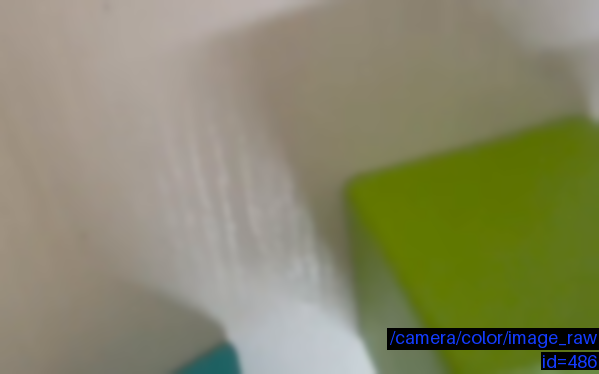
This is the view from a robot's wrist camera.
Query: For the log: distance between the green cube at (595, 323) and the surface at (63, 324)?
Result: 6.2 centimetres
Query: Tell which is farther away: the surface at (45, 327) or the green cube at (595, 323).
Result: the surface at (45, 327)
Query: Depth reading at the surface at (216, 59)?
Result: 5.9 centimetres
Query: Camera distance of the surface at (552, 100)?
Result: 7.2 centimetres
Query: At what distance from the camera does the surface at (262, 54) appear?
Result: 6.0 centimetres
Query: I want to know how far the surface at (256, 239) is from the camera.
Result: 7.3 centimetres
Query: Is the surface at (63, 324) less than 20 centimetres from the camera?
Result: yes
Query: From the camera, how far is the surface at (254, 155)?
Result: 6.7 centimetres
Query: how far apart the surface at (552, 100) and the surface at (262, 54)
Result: 3.4 centimetres
